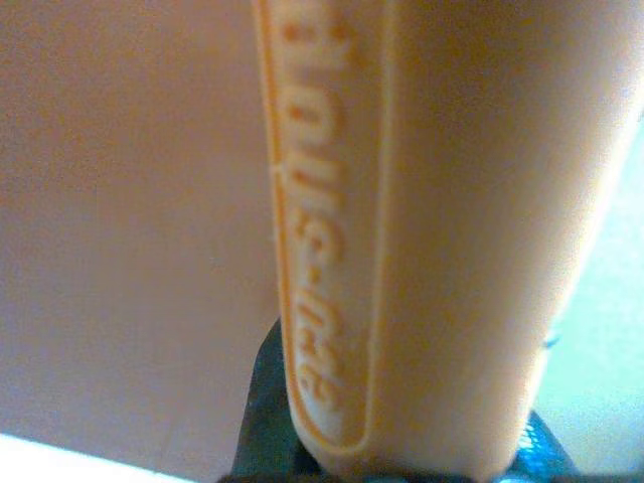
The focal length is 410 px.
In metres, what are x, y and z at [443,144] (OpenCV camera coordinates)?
(0.013, -0.011, 0.045)

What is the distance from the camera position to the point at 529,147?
0.043 m

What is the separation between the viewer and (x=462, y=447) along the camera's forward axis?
60mm

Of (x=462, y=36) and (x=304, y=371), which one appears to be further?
(x=304, y=371)

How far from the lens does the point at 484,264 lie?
50 millimetres

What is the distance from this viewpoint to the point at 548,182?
0.046 meters

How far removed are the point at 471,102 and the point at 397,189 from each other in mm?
12

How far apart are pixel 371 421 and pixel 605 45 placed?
0.178ft

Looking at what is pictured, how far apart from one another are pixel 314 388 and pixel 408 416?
0.050ft

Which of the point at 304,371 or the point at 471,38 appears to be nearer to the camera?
the point at 471,38

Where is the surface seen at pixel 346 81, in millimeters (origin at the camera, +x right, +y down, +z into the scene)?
(2, -18, 47)

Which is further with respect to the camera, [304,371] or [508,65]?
[304,371]

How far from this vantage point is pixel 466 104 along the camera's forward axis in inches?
1.65

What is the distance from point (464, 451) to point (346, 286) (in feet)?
0.101

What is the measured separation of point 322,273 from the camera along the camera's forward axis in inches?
2.27

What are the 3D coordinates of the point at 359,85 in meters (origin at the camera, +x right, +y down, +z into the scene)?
(0.004, -0.018, 0.047)

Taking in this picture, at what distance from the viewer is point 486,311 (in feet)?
0.175

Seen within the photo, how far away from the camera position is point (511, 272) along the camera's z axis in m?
0.052

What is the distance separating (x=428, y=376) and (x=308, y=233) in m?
0.026

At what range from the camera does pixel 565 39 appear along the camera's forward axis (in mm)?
36
